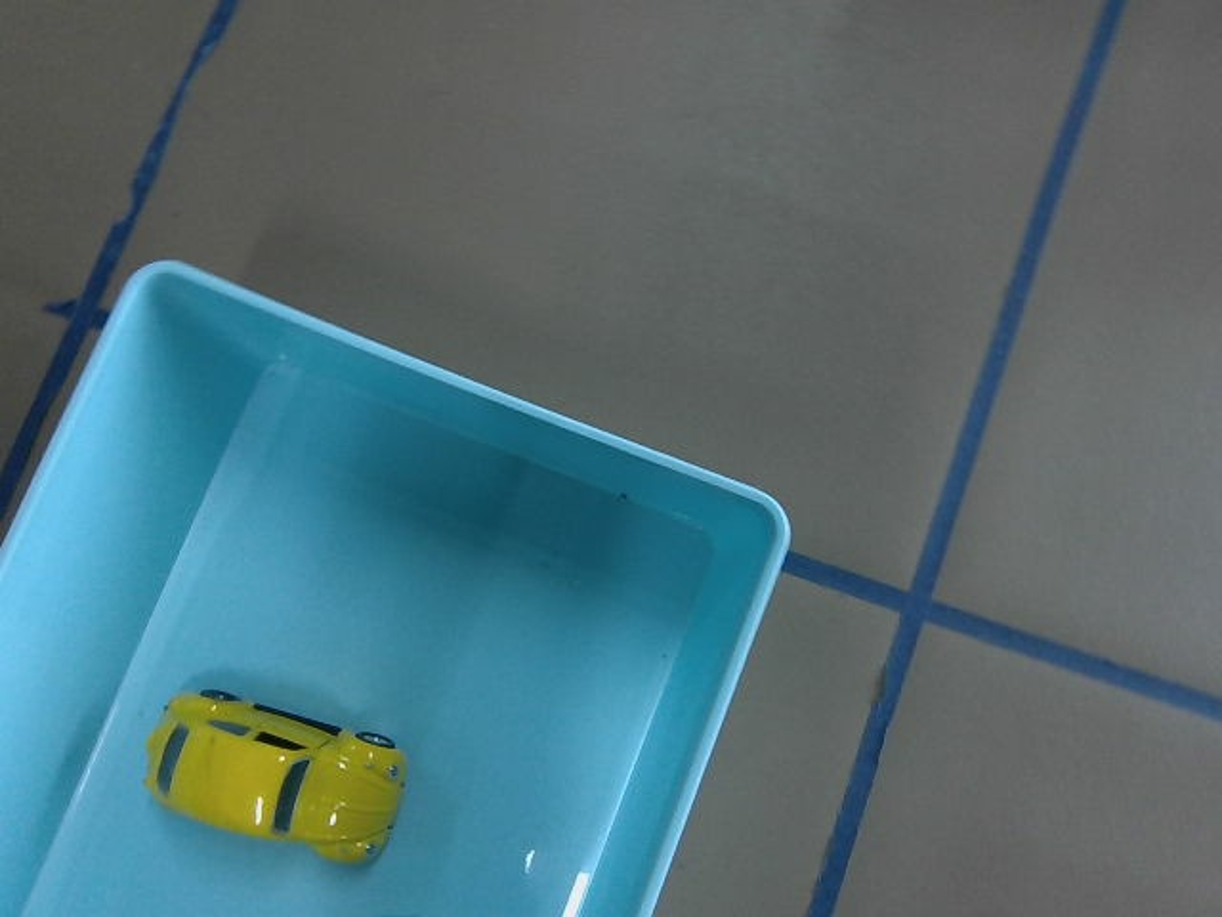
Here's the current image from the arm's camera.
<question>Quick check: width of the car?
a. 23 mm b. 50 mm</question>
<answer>b</answer>
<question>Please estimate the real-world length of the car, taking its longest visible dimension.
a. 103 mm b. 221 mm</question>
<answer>a</answer>
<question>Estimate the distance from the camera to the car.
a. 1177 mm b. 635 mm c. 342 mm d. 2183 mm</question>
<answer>c</answer>
